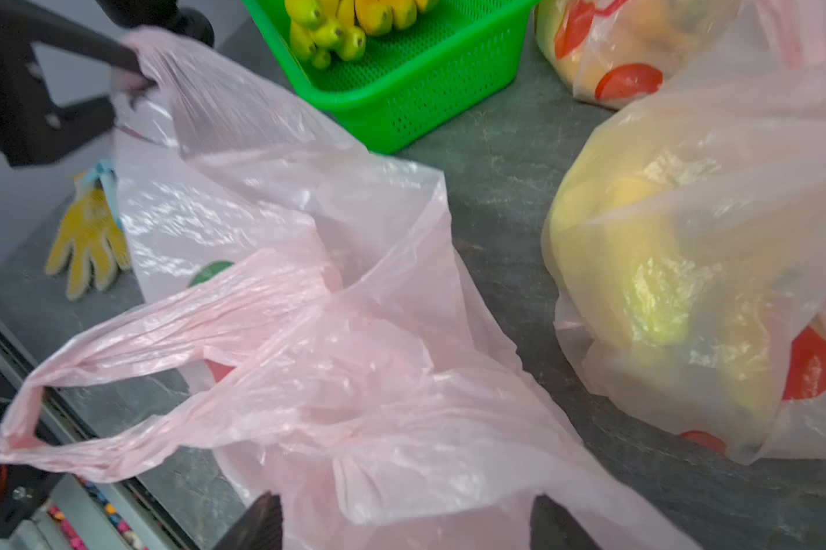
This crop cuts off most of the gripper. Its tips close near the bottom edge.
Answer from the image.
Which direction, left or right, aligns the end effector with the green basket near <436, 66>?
right
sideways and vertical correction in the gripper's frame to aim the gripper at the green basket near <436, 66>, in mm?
right: 27 millimetres; up: 105 millimetres
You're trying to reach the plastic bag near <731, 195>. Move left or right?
right
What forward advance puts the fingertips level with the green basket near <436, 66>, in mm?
339 millimetres
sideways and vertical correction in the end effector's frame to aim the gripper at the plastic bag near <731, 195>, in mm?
right: 149 millimetres; up: 47 millimetres
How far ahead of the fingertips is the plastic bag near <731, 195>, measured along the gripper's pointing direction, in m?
0.119 metres
